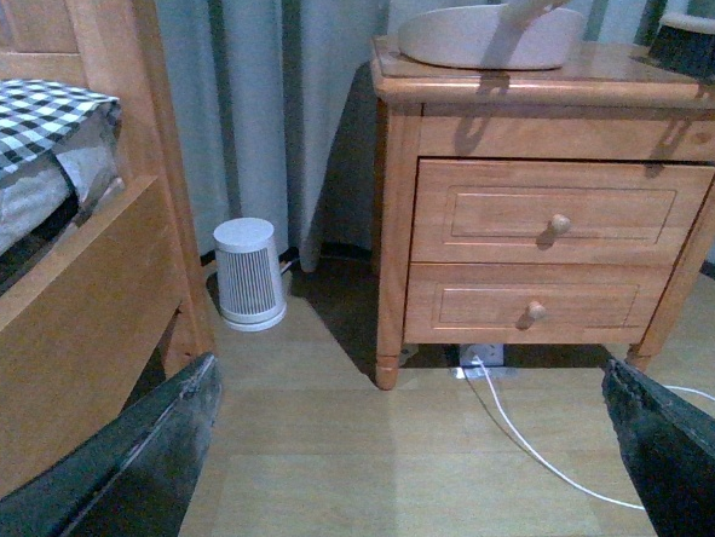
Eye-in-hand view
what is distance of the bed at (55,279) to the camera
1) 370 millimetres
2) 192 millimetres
1)
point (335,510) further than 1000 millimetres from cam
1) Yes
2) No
2)
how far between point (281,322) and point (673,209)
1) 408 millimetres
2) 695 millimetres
2)
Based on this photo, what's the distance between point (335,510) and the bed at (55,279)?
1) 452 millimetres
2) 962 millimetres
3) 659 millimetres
1)
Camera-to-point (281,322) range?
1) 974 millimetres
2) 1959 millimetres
1)
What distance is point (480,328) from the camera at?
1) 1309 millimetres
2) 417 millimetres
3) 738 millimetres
3)
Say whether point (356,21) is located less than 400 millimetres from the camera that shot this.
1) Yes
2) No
2)
